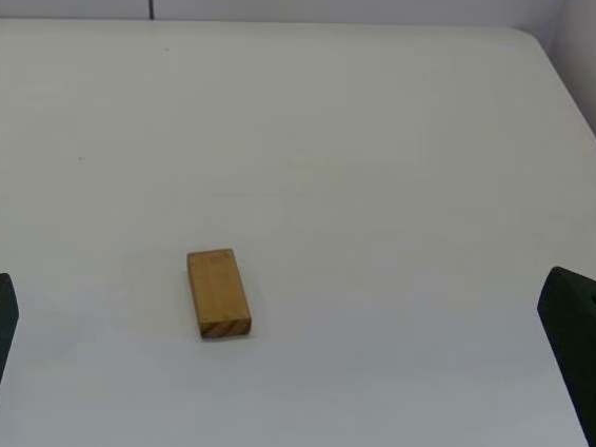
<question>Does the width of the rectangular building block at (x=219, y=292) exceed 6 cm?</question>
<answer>no</answer>
